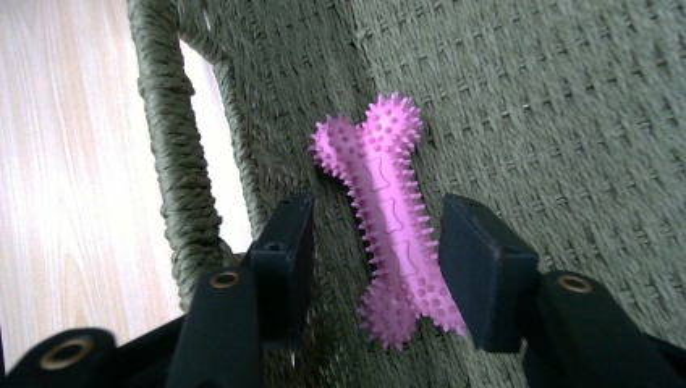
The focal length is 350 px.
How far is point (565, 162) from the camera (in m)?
0.175
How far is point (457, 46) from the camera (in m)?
0.195
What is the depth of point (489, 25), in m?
0.191
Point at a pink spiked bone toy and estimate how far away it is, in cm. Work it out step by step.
Position in the image: (363, 151)
Edges: (363, 123), (412, 332)
Size in pixels = √((412 - 363)² + (332 - 123)²) = 215 px
True size ≈ 10.0 cm
Depth = focal length · true size / size in pixels = 350 · 10.0 / 215 = 16.3 cm
